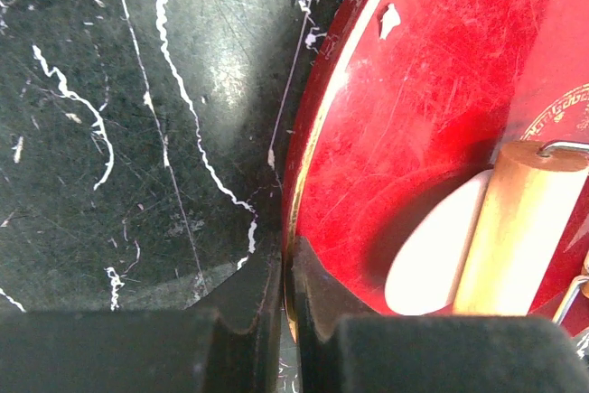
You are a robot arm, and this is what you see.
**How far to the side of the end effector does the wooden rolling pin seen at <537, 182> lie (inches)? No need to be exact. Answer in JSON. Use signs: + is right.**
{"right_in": 4}

